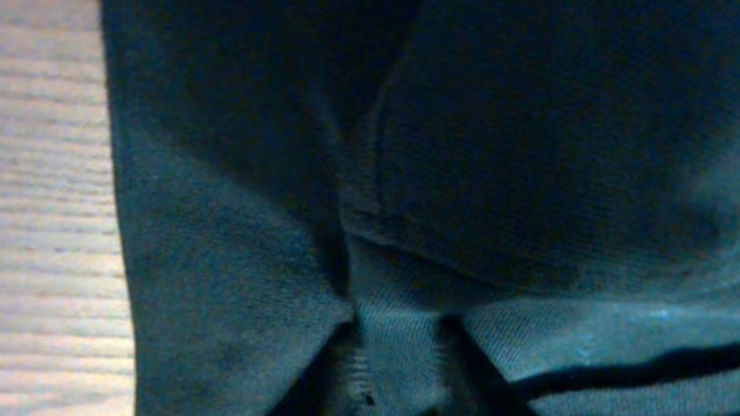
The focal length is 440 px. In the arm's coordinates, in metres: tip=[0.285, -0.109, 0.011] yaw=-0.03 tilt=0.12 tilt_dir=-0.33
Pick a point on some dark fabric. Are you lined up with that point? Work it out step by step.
Dark fabric: at (470, 148)
Where the gripper would land: (394, 329)
Offset right in the image ≈ 0.015 m
Offset up in the image ≈ 0.042 m
Image right, in the arm's axes = (cos(yaw), sin(yaw)) = (cos(-0.03), sin(-0.03)) = (1.000, -0.030)
Image up, in the arm's axes = (-sin(yaw), cos(yaw)) = (0.030, 1.000)
Move = offset right * image right + offset up * image up = 0.015 * (1.000, -0.030) + 0.042 * (0.030, 1.000) = (0.016, 0.042) m
Target = tip + move = (0.285, -0.109) + (0.016, 0.042) = (0.301, -0.067) m
Distance to move = sqrt(0.016^2 + 0.042^2) = 0.045 m
Lined up (within 0.02 m)? 0.045 >= 0.02, so no
